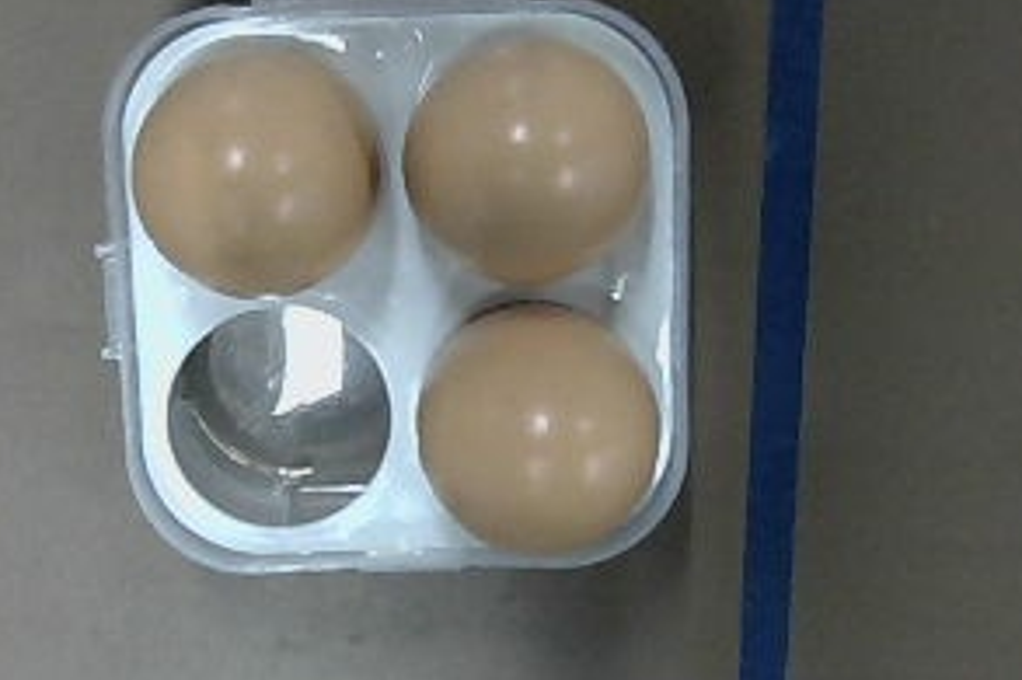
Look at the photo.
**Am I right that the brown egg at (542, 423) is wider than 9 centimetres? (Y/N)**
N.

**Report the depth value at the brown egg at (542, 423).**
Estimated at 26.8 centimetres.

